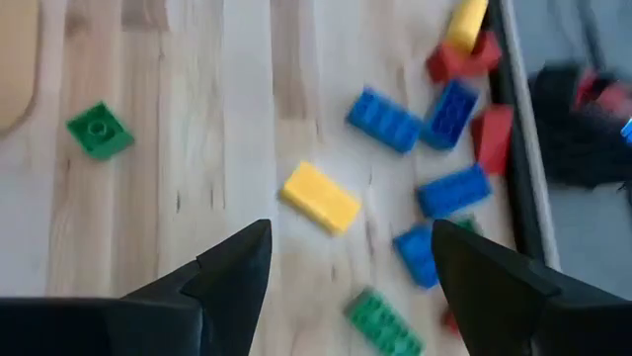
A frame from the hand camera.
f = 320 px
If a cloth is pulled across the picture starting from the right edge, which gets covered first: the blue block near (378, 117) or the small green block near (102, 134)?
the blue block
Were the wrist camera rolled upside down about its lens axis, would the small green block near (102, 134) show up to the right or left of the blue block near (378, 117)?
right
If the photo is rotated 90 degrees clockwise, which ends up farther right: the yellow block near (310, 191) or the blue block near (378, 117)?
the blue block
